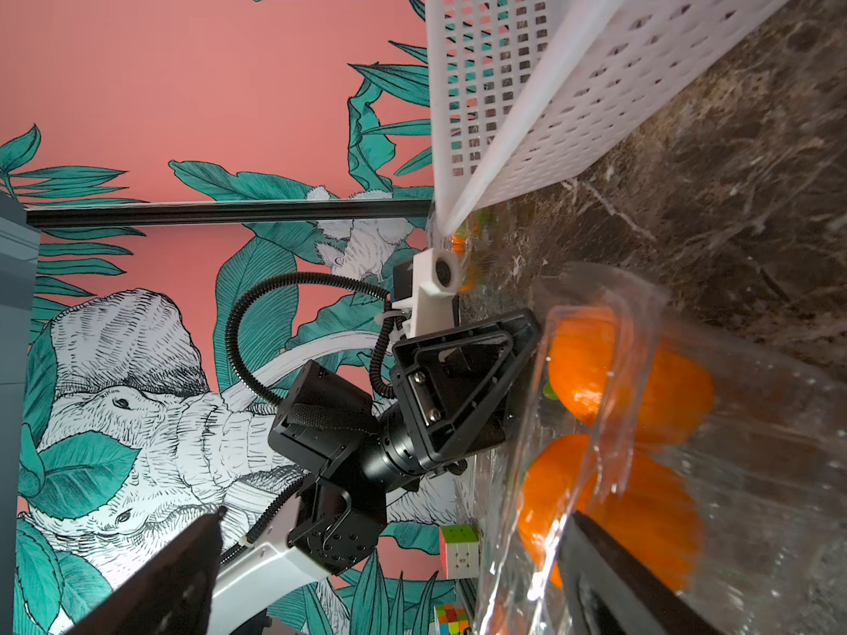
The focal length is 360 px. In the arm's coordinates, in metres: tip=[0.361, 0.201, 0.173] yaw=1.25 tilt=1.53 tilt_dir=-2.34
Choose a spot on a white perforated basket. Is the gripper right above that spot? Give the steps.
White perforated basket: pixel (549, 75)
Going straight down, the gripper lands: right of the image
Error right in the image ~ -0.014 m
Error up in the image ~ 0.123 m
Image right, in the arm's axes = (cos(yaw), sin(yaw)) = (cos(1.25), sin(1.25)) = (0.315, 0.949)
Image up, in the arm's axes = (-sin(yaw), cos(yaw)) = (-0.949, 0.315)
Move = error right * image right + error up * image up = -0.014 * (0.315, 0.949) + 0.123 * (-0.949, 0.315) = (-0.121, 0.025) m
New position = tip + move = (0.361, 0.201) + (-0.121, 0.025) = (0.240, 0.226) m
Length of the move = sqrt((-0.121)**2 + 0.025**2) = 0.124 m
Lined up (within 0.02 m)? 0.124 >= 0.02, so no
